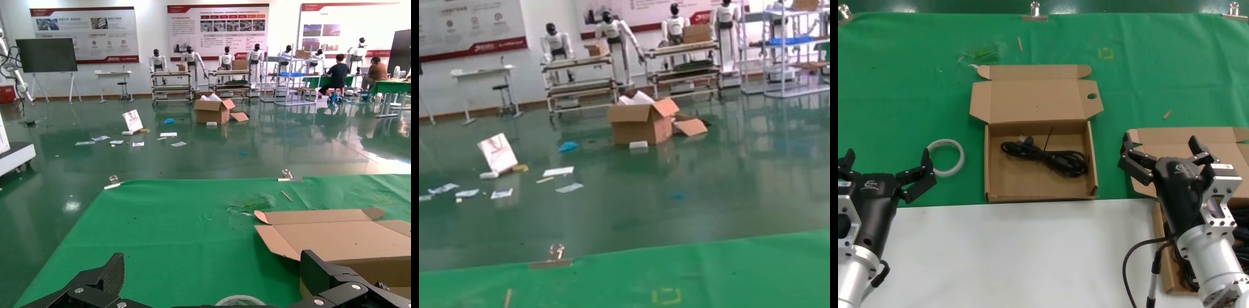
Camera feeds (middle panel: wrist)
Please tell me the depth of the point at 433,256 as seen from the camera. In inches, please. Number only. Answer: 106.5
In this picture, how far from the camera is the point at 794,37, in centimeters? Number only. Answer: 642.8
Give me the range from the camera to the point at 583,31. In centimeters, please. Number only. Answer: 730.1
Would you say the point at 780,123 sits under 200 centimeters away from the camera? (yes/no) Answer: no
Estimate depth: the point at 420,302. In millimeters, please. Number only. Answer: 689
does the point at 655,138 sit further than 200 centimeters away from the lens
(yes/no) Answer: yes
